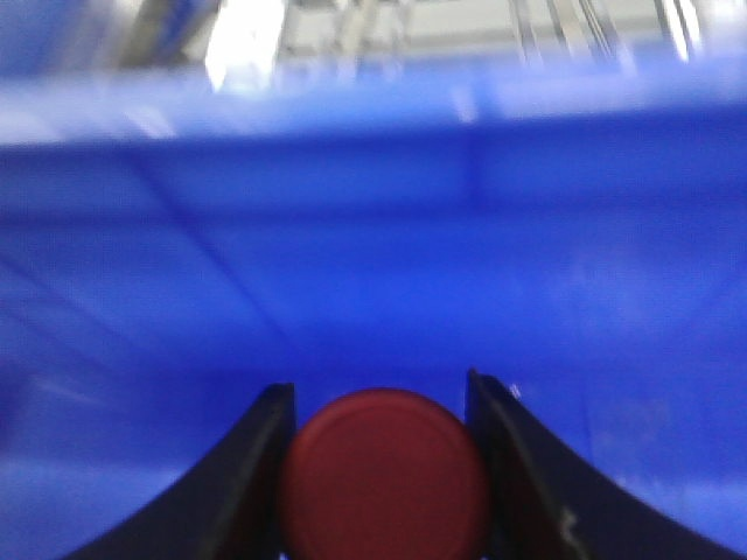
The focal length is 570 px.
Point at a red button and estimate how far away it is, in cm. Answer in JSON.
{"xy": [385, 478], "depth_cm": 9.4}
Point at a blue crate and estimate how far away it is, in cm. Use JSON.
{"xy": [538, 228], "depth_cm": 14.5}
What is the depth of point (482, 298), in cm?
18.2
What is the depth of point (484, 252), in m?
0.157
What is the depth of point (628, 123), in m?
0.112
